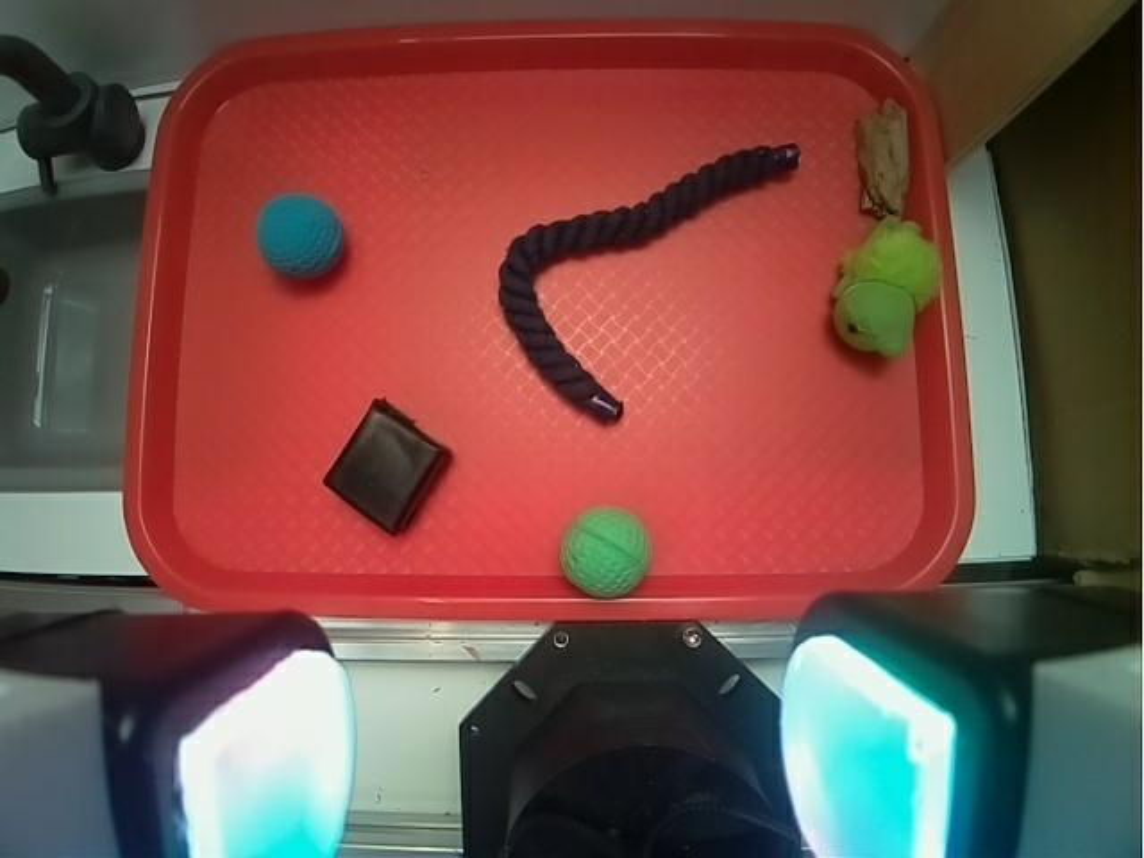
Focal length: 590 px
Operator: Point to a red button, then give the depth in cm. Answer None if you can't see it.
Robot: None
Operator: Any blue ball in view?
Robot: Yes.
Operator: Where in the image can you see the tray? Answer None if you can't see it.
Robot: x=715, y=483
